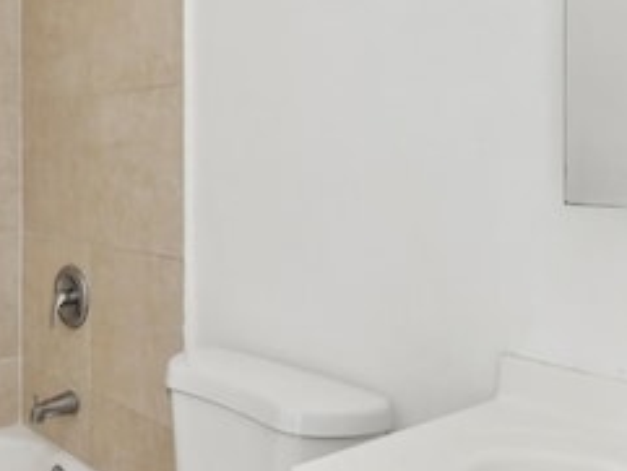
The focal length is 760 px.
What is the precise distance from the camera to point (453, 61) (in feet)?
4.09

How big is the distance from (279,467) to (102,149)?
36.8 inches

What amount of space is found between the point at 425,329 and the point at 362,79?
0.43 m

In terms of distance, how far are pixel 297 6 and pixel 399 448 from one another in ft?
2.73

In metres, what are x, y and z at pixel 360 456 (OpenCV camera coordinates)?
(0.04, 0.25, 0.94)

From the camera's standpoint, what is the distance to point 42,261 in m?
2.09

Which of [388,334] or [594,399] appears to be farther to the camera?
[388,334]

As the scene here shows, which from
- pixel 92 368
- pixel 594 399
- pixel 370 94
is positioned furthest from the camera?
pixel 92 368

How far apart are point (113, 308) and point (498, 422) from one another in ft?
3.40

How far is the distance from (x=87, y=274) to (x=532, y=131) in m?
1.18

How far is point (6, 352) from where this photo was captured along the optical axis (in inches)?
86.2

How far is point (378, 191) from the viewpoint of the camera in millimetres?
1354

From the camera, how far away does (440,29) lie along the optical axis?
1255 millimetres

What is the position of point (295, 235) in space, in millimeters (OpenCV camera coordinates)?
(-45, -3, 1489)

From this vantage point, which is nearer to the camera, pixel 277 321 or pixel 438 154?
pixel 438 154

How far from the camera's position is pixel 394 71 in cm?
132

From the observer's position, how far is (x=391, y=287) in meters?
1.35

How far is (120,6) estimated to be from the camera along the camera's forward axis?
5.82ft

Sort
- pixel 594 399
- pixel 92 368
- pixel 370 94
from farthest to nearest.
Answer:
pixel 92 368
pixel 370 94
pixel 594 399

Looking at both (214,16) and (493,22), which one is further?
(214,16)

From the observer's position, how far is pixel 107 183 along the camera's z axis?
185 cm

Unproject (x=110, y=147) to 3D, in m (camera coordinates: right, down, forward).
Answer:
(-0.50, -0.22, 1.83)

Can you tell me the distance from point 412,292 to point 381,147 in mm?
243
